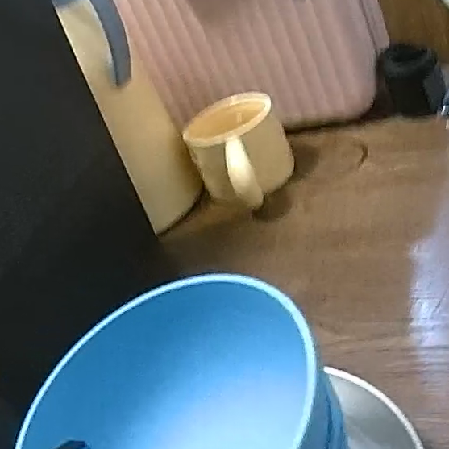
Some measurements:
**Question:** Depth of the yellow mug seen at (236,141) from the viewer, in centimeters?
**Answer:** Roughly 54.9 cm.

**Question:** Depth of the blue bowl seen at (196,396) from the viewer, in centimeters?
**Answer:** Roughly 30.8 cm.

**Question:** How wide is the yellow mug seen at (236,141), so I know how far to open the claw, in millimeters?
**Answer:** Looks like 92 mm.

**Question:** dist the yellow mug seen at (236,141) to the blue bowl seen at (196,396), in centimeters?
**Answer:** ~31.5 cm

